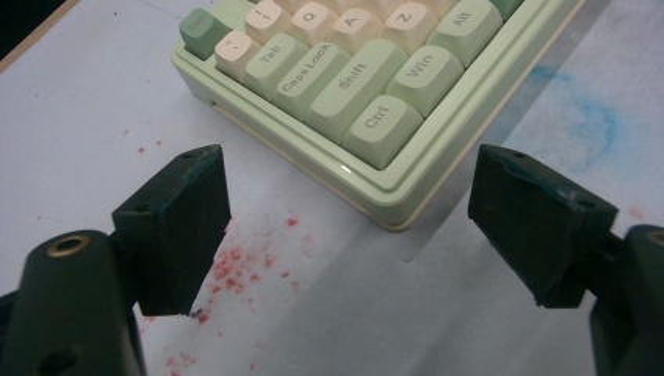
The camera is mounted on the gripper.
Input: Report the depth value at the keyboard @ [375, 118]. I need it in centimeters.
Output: 10.9 cm
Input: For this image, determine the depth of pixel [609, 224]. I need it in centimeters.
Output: 6.9 cm
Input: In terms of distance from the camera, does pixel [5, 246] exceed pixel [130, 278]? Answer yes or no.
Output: yes
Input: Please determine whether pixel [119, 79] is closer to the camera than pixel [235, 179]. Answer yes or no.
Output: no
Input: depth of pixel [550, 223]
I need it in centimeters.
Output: 7.3 cm
